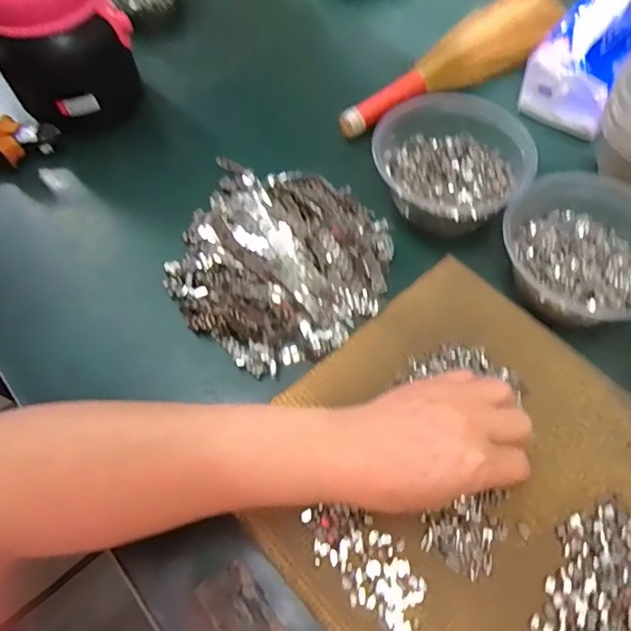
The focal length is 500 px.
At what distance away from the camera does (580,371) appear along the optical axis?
14.80 inches

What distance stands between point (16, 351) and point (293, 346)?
0.21 meters

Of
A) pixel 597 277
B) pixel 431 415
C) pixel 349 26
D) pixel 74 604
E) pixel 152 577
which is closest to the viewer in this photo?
pixel 431 415

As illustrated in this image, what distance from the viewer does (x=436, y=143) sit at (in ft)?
1.55

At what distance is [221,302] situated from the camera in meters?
0.41

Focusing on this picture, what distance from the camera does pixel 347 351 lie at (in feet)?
1.29

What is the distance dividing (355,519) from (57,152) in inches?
17.71

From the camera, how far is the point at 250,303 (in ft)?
1.31

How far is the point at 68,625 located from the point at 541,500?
989mm

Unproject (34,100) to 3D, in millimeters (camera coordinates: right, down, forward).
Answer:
(-257, -199, 507)

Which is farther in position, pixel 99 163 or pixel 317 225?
pixel 99 163

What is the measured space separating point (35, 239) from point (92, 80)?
169 mm

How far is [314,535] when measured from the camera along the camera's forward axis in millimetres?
320

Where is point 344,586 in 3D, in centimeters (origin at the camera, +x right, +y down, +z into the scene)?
(1.9, 16.7, 30.3)

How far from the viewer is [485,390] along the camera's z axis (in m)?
0.30

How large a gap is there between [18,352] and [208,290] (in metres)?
0.15

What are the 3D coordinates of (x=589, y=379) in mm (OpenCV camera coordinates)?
(214, 50, 371)

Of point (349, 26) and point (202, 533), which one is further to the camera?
point (349, 26)

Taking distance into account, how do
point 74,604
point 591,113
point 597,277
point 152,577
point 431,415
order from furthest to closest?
point 74,604
point 591,113
point 597,277
point 152,577
point 431,415

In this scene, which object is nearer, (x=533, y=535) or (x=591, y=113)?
(x=533, y=535)

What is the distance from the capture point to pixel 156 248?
0.52 meters

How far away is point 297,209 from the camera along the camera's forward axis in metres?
0.42

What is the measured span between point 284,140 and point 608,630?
25.50 inches
